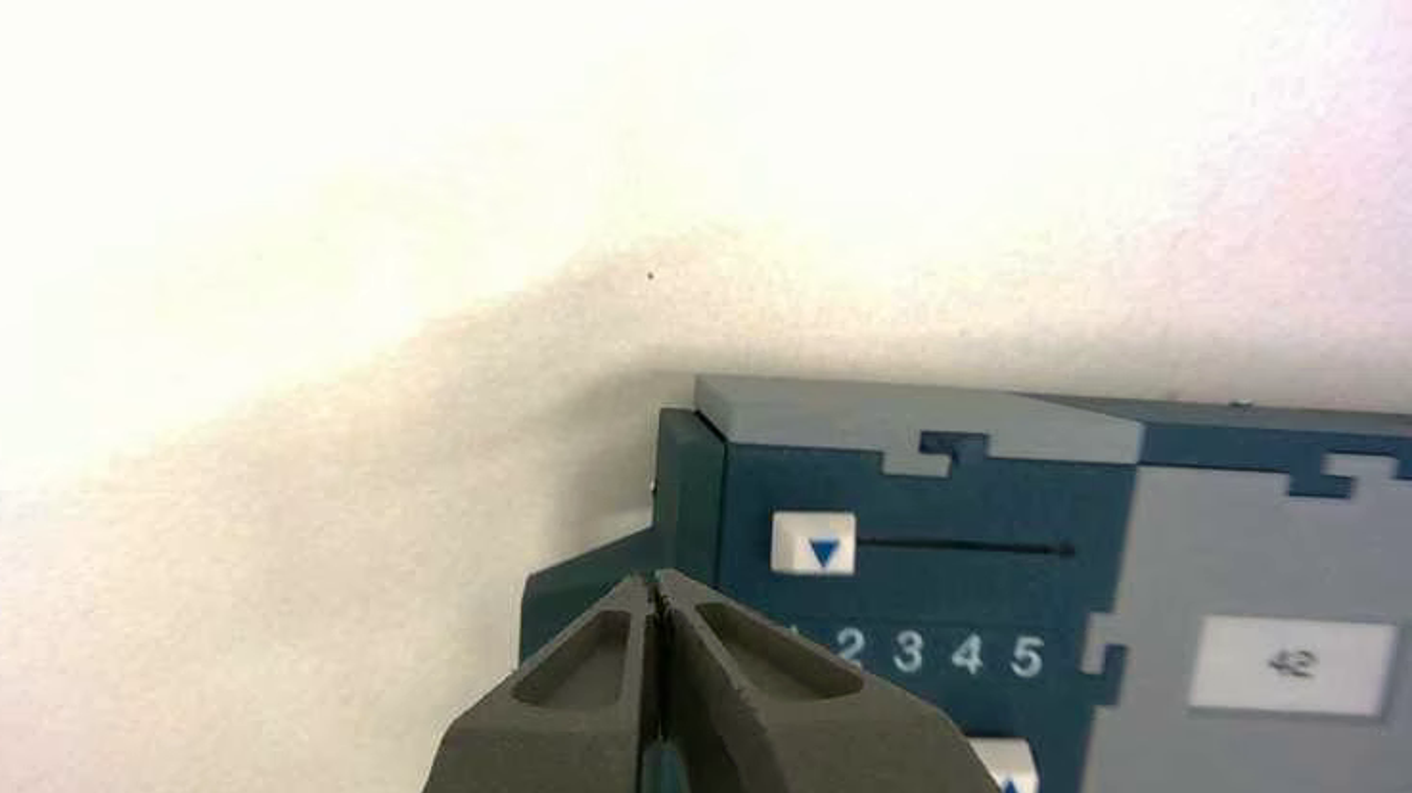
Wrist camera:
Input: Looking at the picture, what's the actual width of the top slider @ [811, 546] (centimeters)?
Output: 2.0cm
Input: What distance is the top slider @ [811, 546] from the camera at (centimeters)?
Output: Somewhere near 19.7cm.
